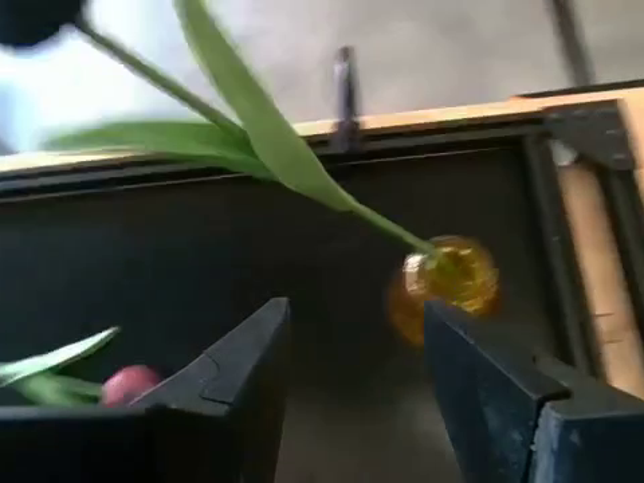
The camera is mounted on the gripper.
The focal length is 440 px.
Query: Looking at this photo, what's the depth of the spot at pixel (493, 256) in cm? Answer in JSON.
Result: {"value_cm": 33}
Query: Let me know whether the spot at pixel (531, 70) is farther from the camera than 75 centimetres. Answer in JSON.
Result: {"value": true}
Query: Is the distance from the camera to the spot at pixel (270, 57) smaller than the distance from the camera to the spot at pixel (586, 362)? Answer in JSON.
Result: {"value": false}
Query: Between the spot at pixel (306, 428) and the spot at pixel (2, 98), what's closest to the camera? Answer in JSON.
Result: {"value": "spot at pixel (306, 428)"}
